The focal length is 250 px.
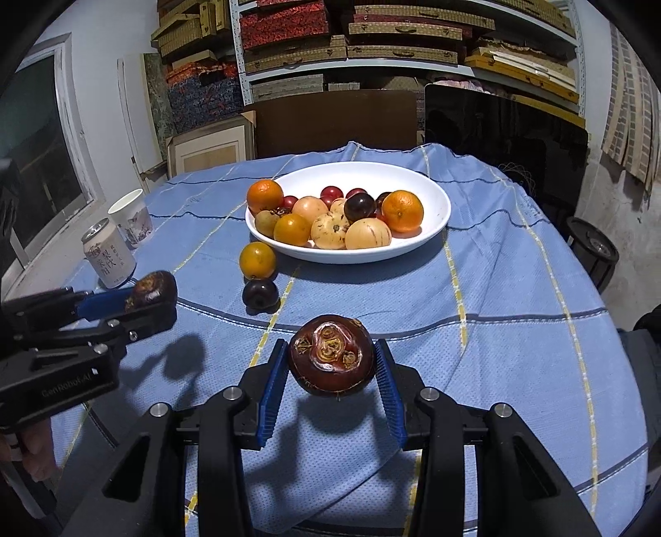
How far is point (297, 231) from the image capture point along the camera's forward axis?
9.68 inches

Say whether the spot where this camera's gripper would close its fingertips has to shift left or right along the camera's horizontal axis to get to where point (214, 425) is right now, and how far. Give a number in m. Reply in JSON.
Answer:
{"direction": "left", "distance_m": 0.034}

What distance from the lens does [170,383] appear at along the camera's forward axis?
0.172 meters

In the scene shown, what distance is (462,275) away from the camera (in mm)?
211

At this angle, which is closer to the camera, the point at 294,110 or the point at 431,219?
the point at 431,219

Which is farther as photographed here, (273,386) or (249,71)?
(249,71)

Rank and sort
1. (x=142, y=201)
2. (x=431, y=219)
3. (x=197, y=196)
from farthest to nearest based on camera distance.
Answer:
1. (x=197, y=196)
2. (x=142, y=201)
3. (x=431, y=219)

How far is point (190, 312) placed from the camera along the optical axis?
0.229 metres

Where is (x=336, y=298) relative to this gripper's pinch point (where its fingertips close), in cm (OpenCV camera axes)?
(0.3, -2.1, 9.9)

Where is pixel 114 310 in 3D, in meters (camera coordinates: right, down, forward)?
(-0.156, 0.021, 0.132)

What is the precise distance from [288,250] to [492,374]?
8.11 inches

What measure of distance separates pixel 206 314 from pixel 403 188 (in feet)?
1.032

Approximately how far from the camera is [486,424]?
0.060 metres

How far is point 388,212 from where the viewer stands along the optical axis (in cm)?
26.3

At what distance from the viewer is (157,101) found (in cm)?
102.4

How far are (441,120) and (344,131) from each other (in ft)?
1.576

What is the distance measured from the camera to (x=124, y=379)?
6.76 inches

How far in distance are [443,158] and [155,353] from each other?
597 millimetres

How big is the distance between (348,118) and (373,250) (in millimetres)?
1153

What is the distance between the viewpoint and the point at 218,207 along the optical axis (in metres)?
0.405

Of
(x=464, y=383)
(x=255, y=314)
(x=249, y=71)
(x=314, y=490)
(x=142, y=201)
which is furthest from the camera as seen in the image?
(x=249, y=71)

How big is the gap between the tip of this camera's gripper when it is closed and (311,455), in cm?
7.4

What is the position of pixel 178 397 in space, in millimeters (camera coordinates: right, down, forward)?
(-125, 94, 163)

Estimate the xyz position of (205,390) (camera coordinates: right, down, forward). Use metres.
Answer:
(-0.100, 0.086, 0.168)

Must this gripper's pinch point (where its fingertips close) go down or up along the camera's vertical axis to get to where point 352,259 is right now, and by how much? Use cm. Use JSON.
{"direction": "up", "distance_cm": 5.6}

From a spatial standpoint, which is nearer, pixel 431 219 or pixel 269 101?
pixel 431 219

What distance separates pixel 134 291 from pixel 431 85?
49.02 inches
